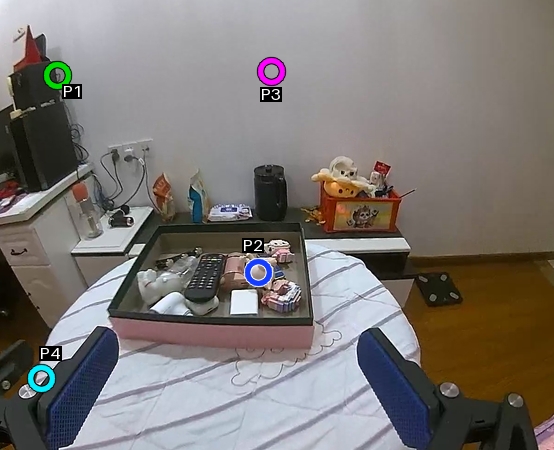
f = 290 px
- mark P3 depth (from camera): 109.1cm
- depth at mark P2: 41.2cm
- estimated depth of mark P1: 92.2cm
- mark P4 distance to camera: 26.2cm
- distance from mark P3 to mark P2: 99.1cm
